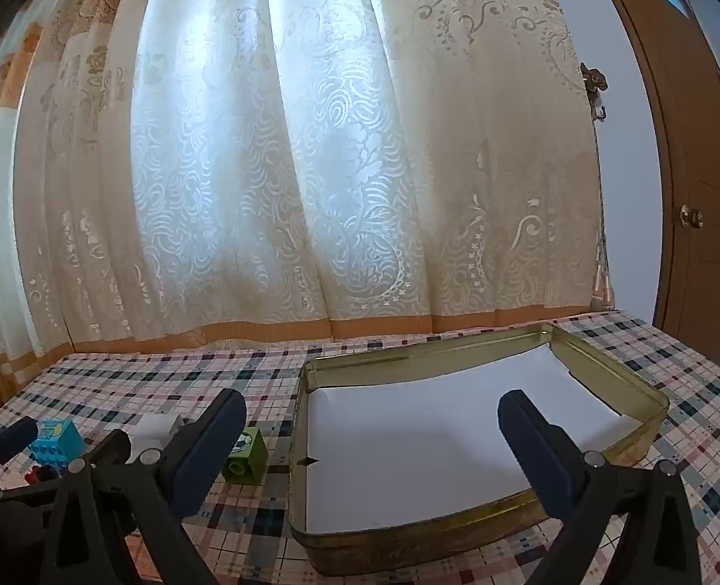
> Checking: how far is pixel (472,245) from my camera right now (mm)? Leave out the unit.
404
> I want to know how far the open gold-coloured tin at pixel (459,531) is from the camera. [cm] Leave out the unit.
11.5
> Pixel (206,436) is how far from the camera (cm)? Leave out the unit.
7.2
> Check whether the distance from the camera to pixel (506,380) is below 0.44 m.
yes
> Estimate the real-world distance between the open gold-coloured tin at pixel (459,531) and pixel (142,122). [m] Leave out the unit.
0.555
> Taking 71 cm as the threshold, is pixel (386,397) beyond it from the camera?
no
